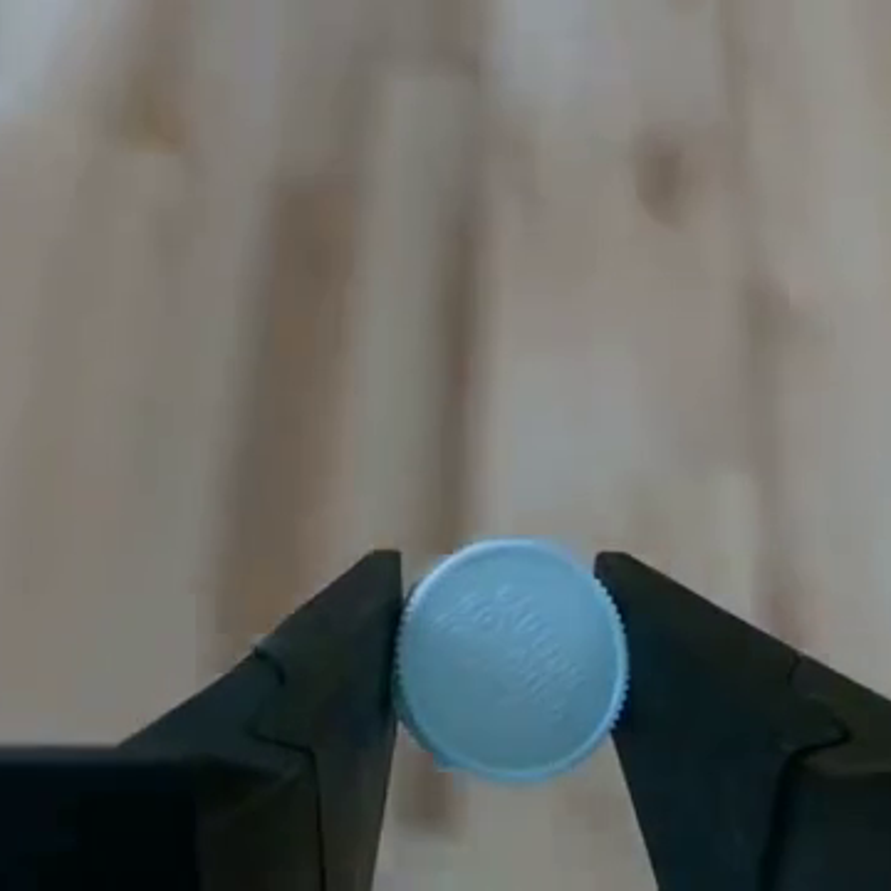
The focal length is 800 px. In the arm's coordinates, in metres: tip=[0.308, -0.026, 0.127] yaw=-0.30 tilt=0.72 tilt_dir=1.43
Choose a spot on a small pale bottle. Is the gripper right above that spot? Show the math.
Small pale bottle: pixel (508, 662)
Spot straight below the gripper: (513, 592)
Gap right in the picture: about 0.000 m
Gap up in the picture: about -0.010 m
Picture right, in the arm's axes = (cos(yaw), sin(yaw)) = (cos(-0.30), sin(-0.30)) = (0.955, -0.296)
Picture up, in the arm's axes = (-sin(yaw), cos(yaw)) = (0.296, 0.955)
Move = gap right * picture right + gap up * picture up = 0.000 * (0.955, -0.296) + (-0.010) * (0.296, 0.955) = (-0.003, -0.010) m
New position = tip + move = (0.308, -0.026) + (-0.003, -0.010) = (0.305, -0.036) m
Length of the move = sqrt((-0.003)^2 + (-0.010)^2) = 0.010 m
Lined up (within 0.02 m)? 0.010 < 0.02, so yes
